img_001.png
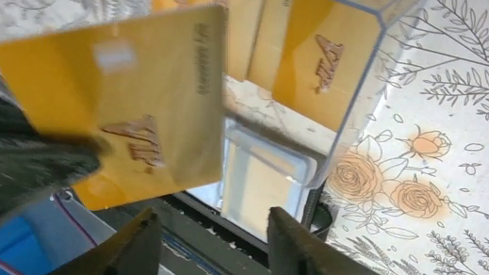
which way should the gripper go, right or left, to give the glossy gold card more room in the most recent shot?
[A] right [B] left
[A] right
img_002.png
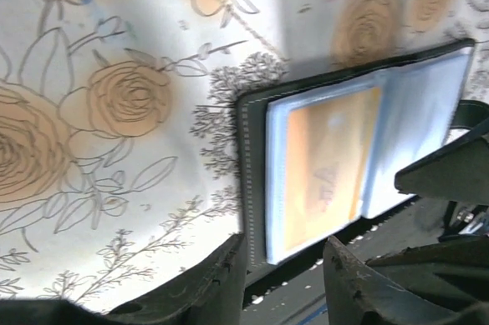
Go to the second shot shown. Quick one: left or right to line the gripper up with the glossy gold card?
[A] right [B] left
[A] right
